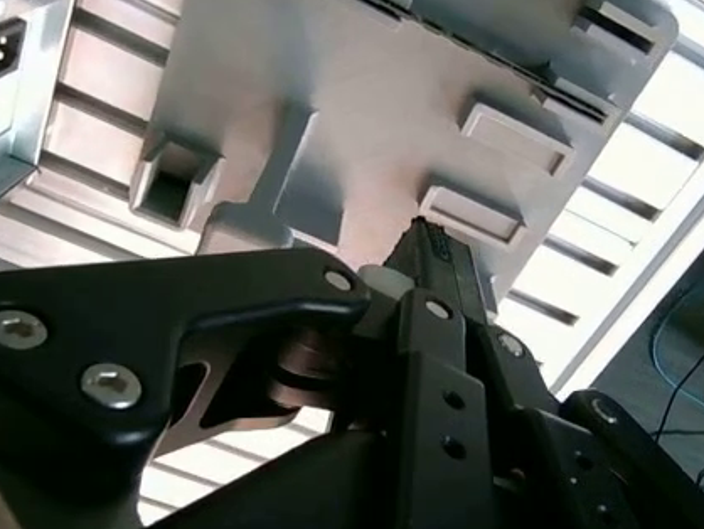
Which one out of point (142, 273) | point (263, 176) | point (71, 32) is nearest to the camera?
point (142, 273)

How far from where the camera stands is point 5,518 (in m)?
0.072

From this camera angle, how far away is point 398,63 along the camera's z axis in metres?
0.330

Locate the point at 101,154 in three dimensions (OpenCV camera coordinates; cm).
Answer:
(-13.4, -5.9, 36.8)

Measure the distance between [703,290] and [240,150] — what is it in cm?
123.8

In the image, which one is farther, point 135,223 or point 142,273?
point 135,223

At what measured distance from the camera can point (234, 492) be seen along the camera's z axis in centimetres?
7.5

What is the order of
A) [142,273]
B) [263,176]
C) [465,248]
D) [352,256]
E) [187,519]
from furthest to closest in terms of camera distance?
1. [352,256]
2. [263,176]
3. [465,248]
4. [142,273]
5. [187,519]

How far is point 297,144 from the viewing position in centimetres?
30.6

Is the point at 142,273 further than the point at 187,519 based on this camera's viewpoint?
Yes

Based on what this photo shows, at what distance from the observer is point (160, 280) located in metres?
0.098

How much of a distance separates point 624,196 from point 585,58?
84 mm

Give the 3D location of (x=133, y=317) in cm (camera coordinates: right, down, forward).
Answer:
(-2.9, 0.7, 8.9)

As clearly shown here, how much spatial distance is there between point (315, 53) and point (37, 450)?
0.936 ft

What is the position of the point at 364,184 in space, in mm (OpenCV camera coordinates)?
(7, -42, 361)

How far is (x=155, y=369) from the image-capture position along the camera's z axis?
0.082 m

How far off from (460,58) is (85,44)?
18.5 cm

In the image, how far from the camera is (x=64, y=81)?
13.80 inches

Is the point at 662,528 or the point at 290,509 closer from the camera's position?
the point at 290,509

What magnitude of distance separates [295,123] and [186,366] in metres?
0.245

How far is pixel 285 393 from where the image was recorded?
0.367ft

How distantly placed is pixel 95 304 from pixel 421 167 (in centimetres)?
28.1

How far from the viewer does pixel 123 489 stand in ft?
0.251
